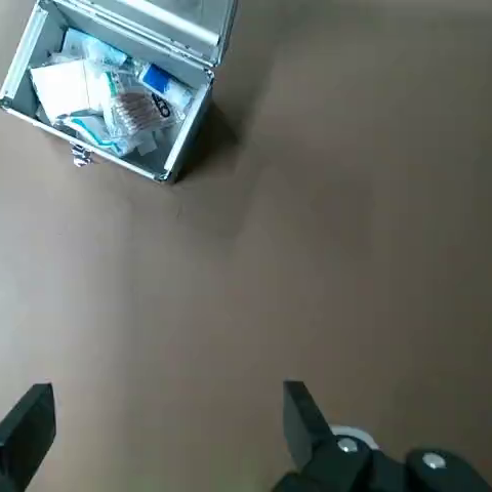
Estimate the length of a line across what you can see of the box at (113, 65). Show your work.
Actual size ≈ 26.0 cm
Edges: (21, 37), (210, 96)
Size in the image = sqrt((210 - 21)^2 + (96 - 37)^2) = 198 px
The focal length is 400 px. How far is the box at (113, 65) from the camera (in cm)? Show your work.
Depth = focal length * actual size / size in the image = 400 * 26.0 / 198 = 52.5 cm
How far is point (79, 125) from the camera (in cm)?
54.1
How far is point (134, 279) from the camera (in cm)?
65.6
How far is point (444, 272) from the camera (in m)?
0.643
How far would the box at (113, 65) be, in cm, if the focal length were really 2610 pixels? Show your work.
Depth = focal length * actual size / size in the image = 2610 * 26.0 / 198 = 342.7 cm
